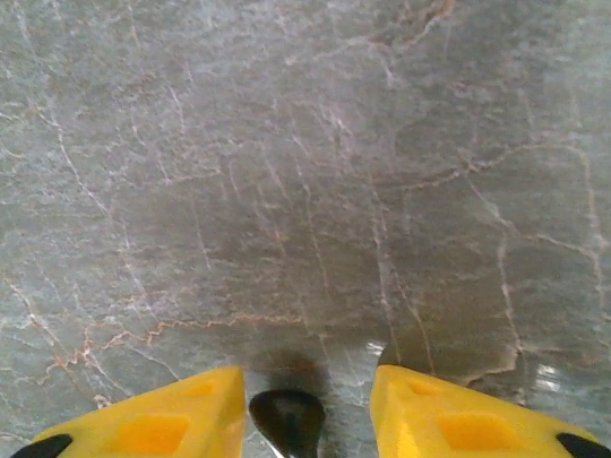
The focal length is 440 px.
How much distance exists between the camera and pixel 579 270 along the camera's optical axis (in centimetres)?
7.3

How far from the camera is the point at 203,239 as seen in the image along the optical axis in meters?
0.093

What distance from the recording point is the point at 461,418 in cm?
7.1

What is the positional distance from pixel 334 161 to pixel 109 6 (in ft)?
0.167

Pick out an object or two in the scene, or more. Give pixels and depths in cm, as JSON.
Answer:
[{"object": "small black earbud", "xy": [294, 425], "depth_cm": 9.5}]

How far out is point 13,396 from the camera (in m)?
0.134

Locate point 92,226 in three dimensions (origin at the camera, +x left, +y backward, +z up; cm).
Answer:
(4.9, -10.1, 0.1)

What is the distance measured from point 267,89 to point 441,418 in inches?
2.44

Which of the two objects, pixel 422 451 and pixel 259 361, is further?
pixel 259 361

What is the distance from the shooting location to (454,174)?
0.073 m

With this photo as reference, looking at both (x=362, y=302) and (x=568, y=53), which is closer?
(x=568, y=53)

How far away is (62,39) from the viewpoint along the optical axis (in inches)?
3.40

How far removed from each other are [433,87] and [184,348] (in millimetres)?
79

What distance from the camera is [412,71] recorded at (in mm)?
70

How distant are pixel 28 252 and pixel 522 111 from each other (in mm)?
113

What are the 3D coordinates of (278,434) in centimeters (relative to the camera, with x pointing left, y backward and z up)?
(0.6, -9.5, -4.4)

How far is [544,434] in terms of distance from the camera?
0.063 meters
